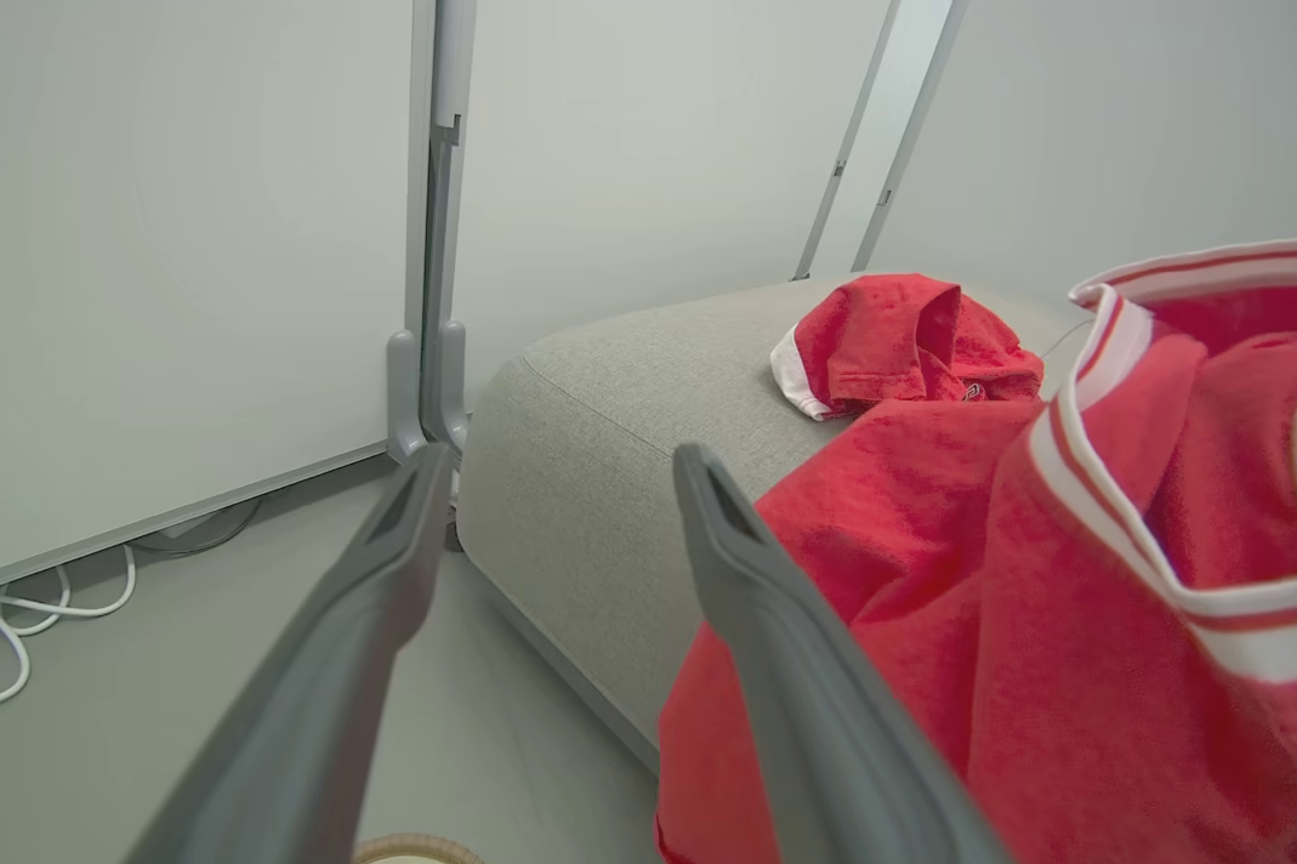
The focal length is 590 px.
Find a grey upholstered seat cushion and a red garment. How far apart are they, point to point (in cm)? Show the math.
Grey upholstered seat cushion: pixel (649, 380), depth ≈ 49.6 cm
Red garment: pixel (898, 341), depth ≈ 39.5 cm
Gap across the image ≈ 15.7 cm
Depth gap = 49.6 - 39.5 = 10.1 cm
Total distance = √(gap across the image² + depth gap²) = √(15.7² + 10.1²) = 18.7 cm
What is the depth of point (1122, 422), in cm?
14.3
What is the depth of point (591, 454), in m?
0.464
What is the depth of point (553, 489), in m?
0.487
